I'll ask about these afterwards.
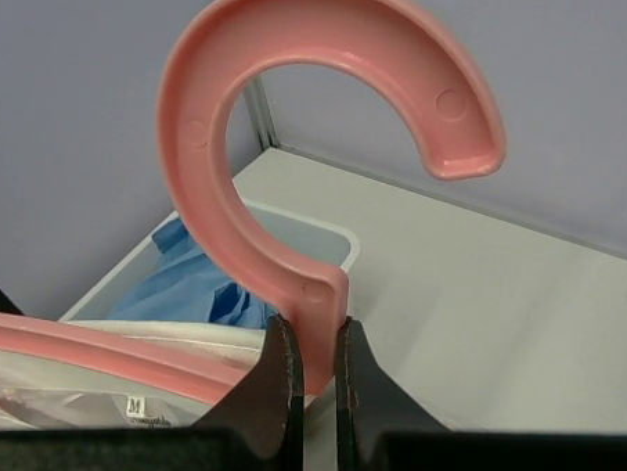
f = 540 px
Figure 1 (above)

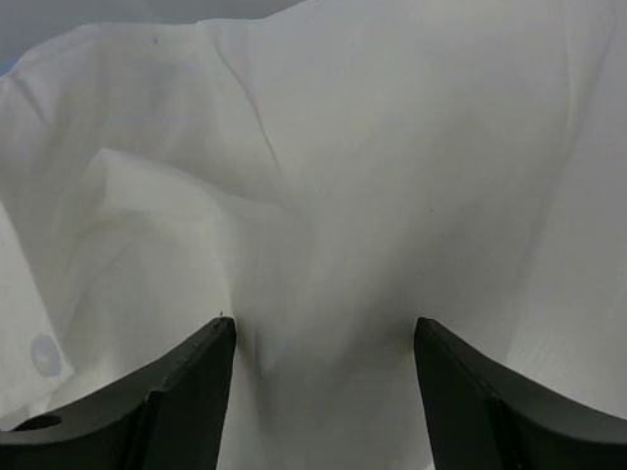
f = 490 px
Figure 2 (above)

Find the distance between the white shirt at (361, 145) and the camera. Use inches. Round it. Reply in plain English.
Roughly 7 inches from the viewpoint.
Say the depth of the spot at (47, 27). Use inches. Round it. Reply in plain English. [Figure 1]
29 inches.
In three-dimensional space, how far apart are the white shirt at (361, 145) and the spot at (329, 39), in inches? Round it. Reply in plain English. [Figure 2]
Around 2 inches.
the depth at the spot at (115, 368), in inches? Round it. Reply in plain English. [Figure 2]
Looks like 6 inches.
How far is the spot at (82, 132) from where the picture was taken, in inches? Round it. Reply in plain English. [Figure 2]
Close to 7 inches.
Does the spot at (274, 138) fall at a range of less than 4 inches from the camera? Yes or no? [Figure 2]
no
